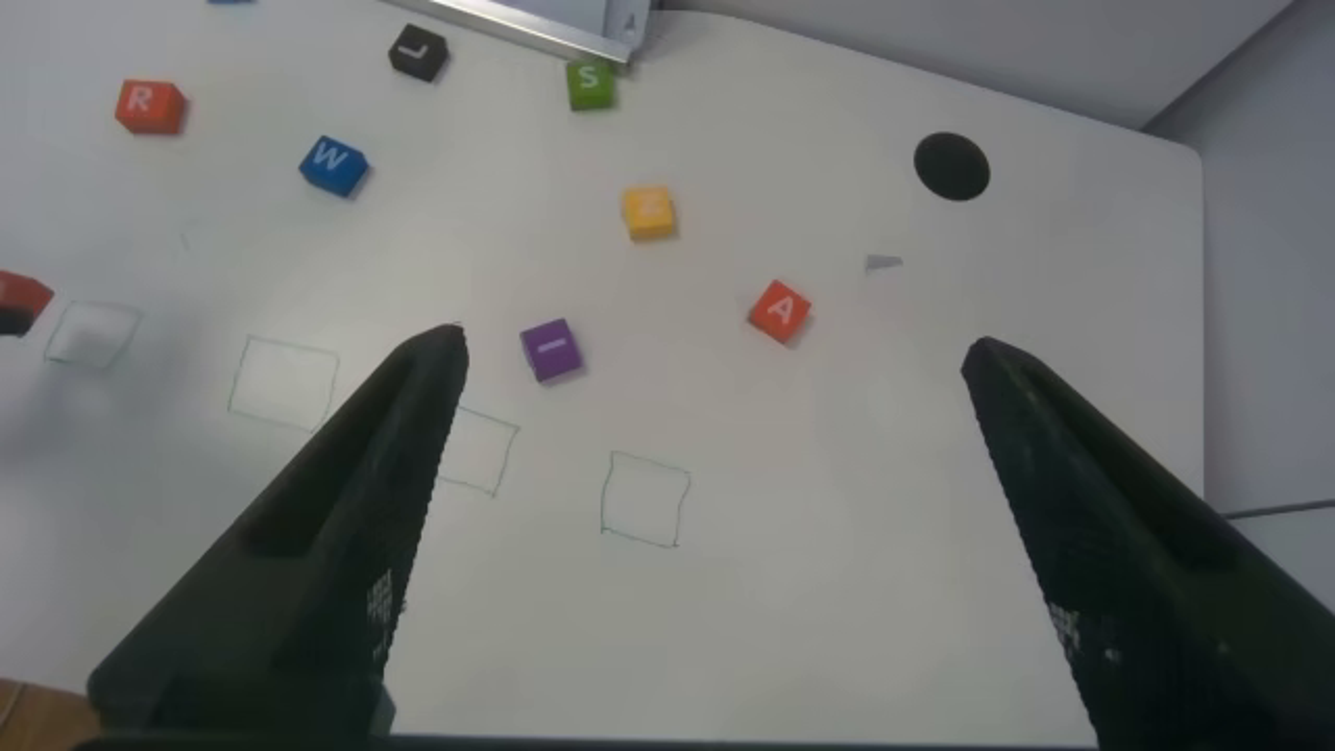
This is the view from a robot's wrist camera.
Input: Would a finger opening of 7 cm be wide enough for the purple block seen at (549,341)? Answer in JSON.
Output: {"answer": true}
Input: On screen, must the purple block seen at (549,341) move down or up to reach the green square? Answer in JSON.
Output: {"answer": "up"}
